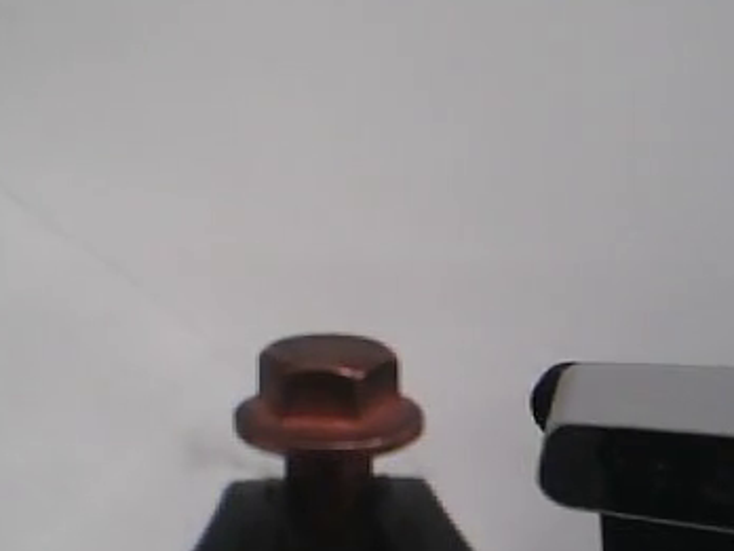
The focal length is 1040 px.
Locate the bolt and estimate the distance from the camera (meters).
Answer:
(330, 400), 0.103 meters

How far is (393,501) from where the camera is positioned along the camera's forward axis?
107 mm

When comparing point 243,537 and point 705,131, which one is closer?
point 243,537

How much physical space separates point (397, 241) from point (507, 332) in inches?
3.53

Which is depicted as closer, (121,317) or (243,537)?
(243,537)

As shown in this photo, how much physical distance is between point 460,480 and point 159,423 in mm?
206

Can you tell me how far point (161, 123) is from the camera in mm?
672

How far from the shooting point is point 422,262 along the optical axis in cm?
66.1

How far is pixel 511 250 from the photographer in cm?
64.6

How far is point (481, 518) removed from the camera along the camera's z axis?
700 mm

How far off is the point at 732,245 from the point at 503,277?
133 mm

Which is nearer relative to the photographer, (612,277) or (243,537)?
(243,537)

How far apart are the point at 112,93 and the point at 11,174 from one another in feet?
0.32

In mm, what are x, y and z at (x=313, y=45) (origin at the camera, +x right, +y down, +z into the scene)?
(-33, -141, 637)

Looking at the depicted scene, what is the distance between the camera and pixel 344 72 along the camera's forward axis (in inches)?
25.08

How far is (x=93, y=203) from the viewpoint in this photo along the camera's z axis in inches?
27.54

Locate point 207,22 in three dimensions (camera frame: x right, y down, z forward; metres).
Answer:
(-0.100, -0.159, 0.647)

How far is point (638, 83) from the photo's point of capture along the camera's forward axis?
0.60m
